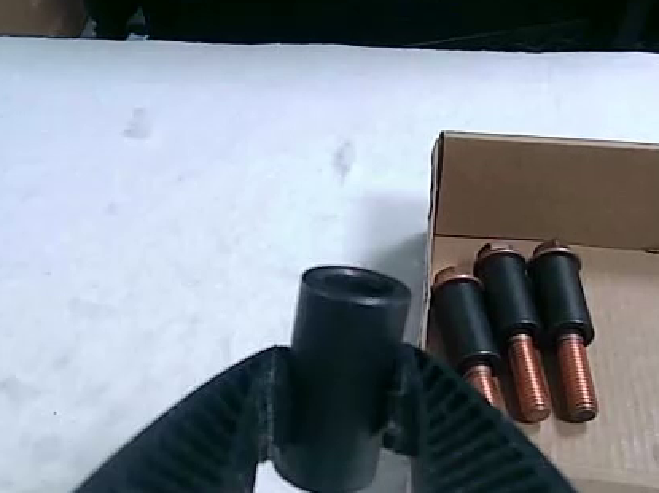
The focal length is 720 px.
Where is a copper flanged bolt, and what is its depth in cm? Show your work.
Pixel: (554, 266)
Edges: (544, 336), (592, 325)
Apparent size = √((592 − 544)² + (336 − 325)²) = 49 px
Real size ≈ 1.6 cm
Depth = focal length × real size / apparent size = 720 × 1.6 / 49 = 23.5 cm
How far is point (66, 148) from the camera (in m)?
0.35
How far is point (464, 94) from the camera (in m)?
0.39
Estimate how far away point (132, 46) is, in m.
0.43
